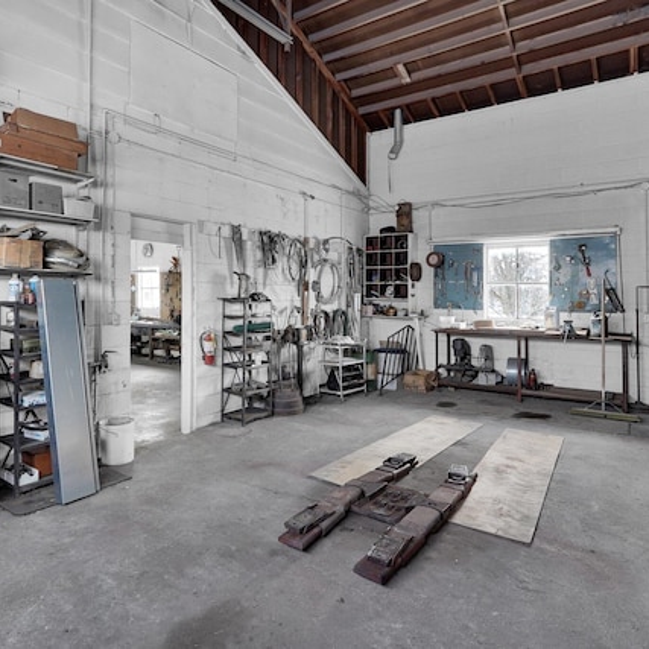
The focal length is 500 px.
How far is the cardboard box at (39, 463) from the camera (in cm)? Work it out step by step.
Endpoints: (40, 446), (40, 476)
Real size ≈ 22.5 cm
Size in the image = 476 - 446 = 30 px
Depth = focal length · real size / size in the image = 500 · 22.5 / 30 = 375.0 cm
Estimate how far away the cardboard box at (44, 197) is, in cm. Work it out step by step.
Endpoints: (29, 197), (63, 197)
Real size ≈ 25.5 cm
Size in the image = 63 - 29 = 34 px
Depth = focal length · real size / size in the image = 500 · 25.5 / 34 = 375.0 cm
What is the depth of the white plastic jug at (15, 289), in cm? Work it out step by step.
Endpoints: (15, 273), (15, 301)
Real size ≈ 20.8 cm
Size in the image = 301 - 273 = 28 px
Depth = focal length · real size / size in the image = 500 · 20.8 / 28 = 371.4 cm
